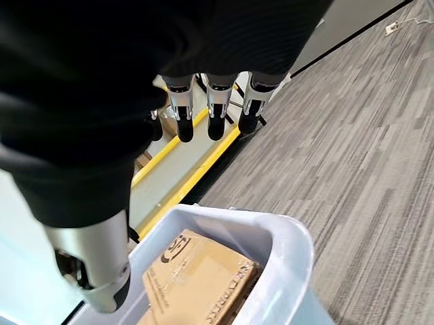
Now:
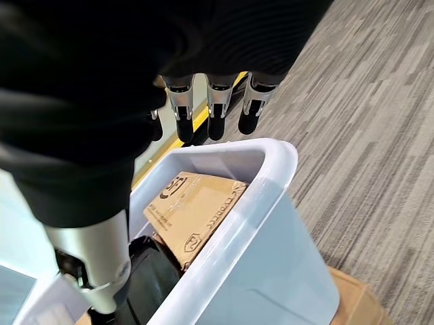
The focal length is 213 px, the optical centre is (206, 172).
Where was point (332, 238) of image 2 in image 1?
[362, 304]
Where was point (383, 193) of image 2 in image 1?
[412, 248]
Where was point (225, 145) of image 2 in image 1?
[228, 213]
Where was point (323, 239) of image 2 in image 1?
[351, 305]
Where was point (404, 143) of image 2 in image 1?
[425, 190]
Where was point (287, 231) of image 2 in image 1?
out of view
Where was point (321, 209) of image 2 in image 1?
[344, 267]
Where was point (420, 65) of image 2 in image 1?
[426, 108]
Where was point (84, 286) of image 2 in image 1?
on the gripper
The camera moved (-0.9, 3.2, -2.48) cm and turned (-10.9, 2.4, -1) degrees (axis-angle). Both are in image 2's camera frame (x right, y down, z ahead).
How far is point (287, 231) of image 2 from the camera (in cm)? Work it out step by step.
In image 1: out of view, so can't triangulate
Depth ≈ 21.0 cm
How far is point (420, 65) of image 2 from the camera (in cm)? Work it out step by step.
In image 1: (426, 108)
Lens distortion: small
Corrected for the turn = (426, 108) rotated by (10.9, -2.4, 1) degrees = (425, 69)
Shift in x = 425 − 420 = 5 px, too small to triangulate
Depth ≈ 77.7 cm
